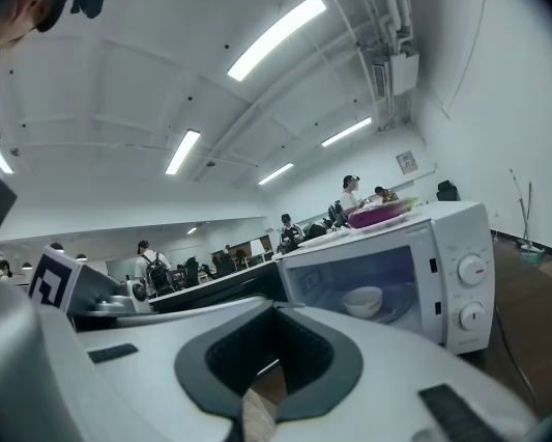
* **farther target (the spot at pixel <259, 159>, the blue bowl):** Not found.
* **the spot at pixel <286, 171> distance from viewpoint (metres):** 5.00
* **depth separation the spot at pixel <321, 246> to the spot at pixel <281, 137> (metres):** 3.25
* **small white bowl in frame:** Y.
